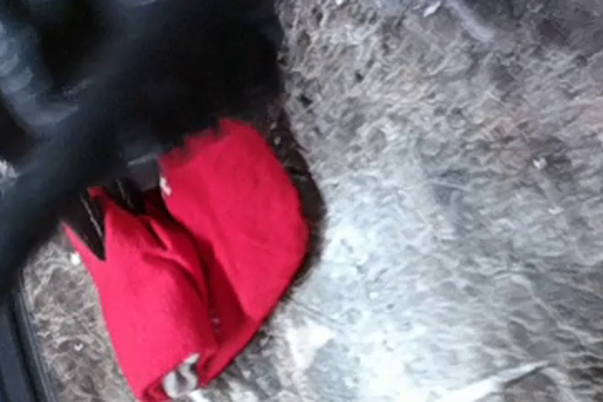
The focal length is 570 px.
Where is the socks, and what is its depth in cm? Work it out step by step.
Pixel: (206, 254)
Endpoints: (160, 186), (244, 346)
Apparent size = √((244 - 160)² + (346 - 186)²) = 181 px
Physical size ≈ 5.3 cm
Distance = focal length × physical size / apparent size = 570 × 5.3 / 181 = 16.7 cm
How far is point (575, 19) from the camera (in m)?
0.125
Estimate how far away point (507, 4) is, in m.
0.133
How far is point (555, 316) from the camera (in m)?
0.127
